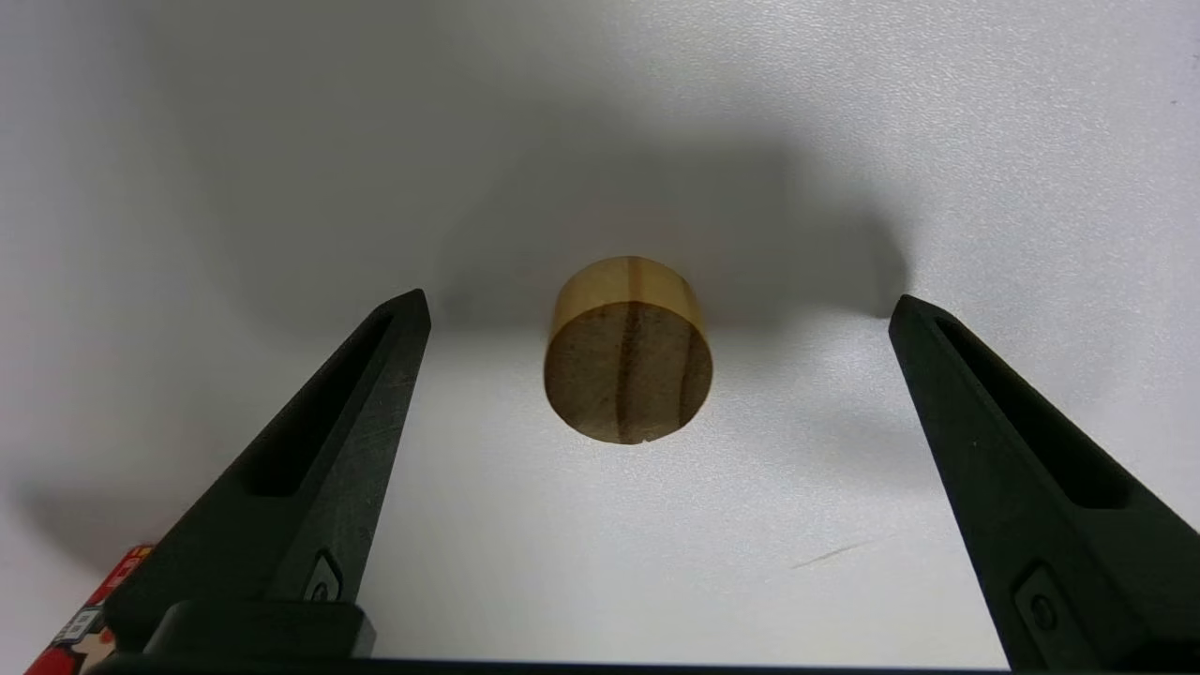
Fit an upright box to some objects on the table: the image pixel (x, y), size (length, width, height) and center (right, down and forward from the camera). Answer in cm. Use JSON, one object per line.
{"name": "wooden cylinder", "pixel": [628, 359], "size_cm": [3.0, 2.9, 2.7], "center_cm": [0.5, 0.0, 12.3]}

